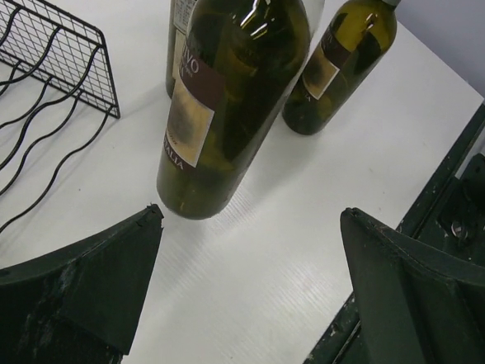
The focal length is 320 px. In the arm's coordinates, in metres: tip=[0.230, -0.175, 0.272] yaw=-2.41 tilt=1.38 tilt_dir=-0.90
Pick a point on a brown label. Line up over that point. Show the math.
Brown label: at (199, 87)
Going straight down, the gripper lands at: (196, 295)
Error right in the image: about -0.031 m
Error up in the image: about 0.087 m
Image right, in the arm's axes = (cos(yaw), sin(yaw)) = (cos(-2.41), sin(-2.41)) = (-0.744, -0.668)
Image up, in the arm's axes = (-sin(yaw), cos(yaw)) = (0.668, -0.744)
Move = error right * image right + error up * image up = -0.031 * (-0.744, -0.668) + 0.087 * (0.668, -0.744) = (0.081, -0.044) m
Goal = tip + move = (0.230, -0.175) + (0.081, -0.044) = (0.311, -0.219) m
Length of the move = sqrt(0.081^2 + (-0.044)^2) = 0.092 m
Lined up before moving (within 0.02 m)? 0.092 >= 0.02, so no
